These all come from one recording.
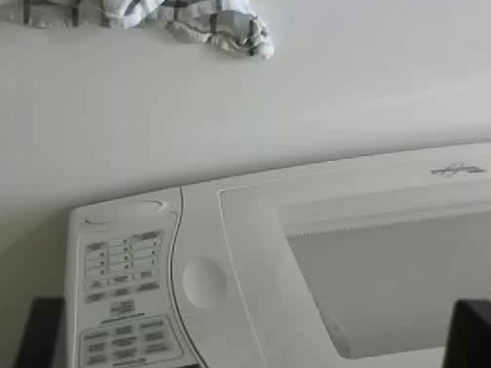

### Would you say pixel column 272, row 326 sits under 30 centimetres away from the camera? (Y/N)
N.

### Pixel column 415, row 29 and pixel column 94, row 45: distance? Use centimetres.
25.2

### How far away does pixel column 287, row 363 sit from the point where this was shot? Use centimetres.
42.0

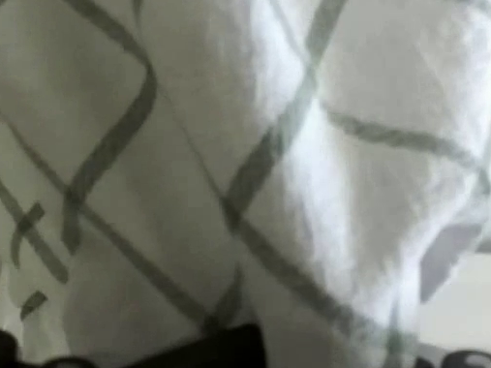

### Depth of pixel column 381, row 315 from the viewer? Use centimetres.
12.4

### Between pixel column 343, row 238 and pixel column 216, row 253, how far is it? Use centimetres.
2.3

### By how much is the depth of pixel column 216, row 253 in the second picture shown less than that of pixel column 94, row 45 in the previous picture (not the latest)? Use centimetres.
42.7

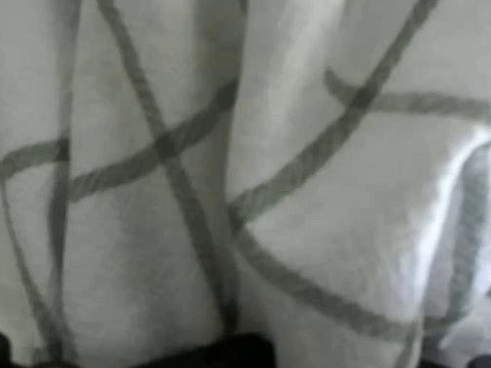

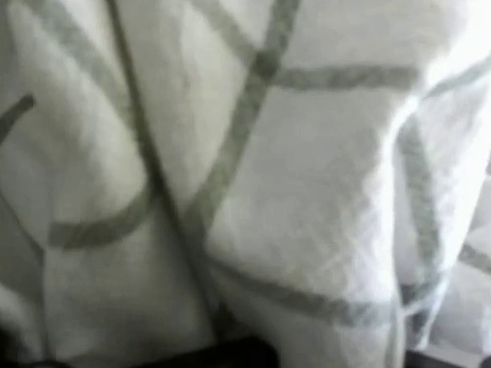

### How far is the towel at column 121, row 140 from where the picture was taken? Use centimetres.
12.0

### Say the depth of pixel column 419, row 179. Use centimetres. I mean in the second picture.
12.7

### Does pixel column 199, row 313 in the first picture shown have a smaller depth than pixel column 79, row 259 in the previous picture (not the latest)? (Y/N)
N.

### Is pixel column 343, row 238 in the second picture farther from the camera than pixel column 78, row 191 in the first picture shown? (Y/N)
N.

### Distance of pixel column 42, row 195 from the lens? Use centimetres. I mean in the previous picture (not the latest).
13.7

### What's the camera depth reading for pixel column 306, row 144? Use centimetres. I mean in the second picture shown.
12.3

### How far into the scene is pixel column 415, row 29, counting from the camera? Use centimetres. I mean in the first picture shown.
60.5

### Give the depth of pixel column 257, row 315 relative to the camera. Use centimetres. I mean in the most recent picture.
12.9

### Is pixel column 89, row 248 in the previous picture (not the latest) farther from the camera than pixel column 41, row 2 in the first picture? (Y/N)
N.

